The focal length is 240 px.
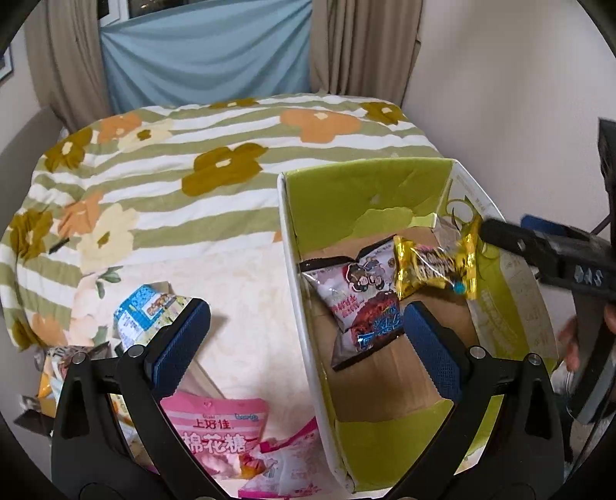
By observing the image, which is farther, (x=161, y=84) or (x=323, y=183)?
(x=161, y=84)

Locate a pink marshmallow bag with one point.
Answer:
(215, 434)

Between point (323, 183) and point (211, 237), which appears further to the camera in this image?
point (211, 237)

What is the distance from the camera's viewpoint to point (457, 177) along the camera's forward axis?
27.3cm

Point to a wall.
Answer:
[520,96]

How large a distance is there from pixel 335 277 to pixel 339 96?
1119mm

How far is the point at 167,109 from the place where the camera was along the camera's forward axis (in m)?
0.94

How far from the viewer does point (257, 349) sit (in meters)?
0.25

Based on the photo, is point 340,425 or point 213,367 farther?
point 213,367

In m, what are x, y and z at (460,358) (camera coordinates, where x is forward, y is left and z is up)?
(0.064, -0.055, -0.044)

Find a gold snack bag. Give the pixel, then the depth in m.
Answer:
(435,265), 0.258 m

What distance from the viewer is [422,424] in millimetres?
183

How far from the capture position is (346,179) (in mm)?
264

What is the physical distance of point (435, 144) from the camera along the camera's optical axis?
100.3 cm

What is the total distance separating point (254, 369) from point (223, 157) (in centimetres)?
65.7

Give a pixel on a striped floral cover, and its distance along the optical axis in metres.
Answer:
[215, 169], 0.676 metres

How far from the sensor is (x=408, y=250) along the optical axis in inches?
10.33

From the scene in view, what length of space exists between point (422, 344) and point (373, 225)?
0.25m

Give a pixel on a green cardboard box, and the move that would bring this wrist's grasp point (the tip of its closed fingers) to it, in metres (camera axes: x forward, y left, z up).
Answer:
[366, 184], offset (0.145, -0.070, 0.098)

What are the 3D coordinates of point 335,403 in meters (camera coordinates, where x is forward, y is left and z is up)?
(0.213, -0.030, -0.184)

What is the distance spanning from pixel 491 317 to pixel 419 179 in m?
0.21

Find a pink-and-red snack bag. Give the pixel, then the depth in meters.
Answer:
[356,295], 0.216 meters

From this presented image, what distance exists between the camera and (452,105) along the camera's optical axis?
0.80 m
